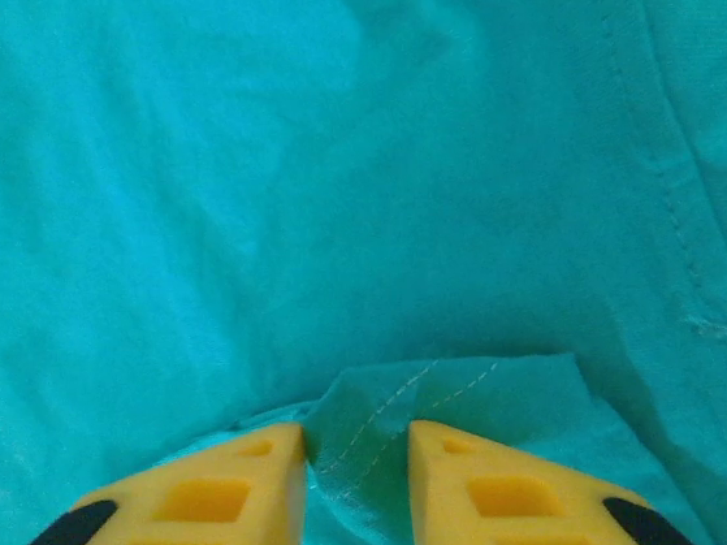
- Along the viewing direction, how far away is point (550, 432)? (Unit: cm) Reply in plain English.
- The estimated depth of point (550, 432) from the camera is 8.9 cm.
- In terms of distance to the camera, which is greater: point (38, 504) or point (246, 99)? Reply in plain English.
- When point (38, 504) and point (246, 99) are compared by camera distance, the farther is point (38, 504).
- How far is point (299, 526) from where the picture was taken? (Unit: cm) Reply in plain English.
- Measured from the camera, point (299, 526) is 8.6 cm away.
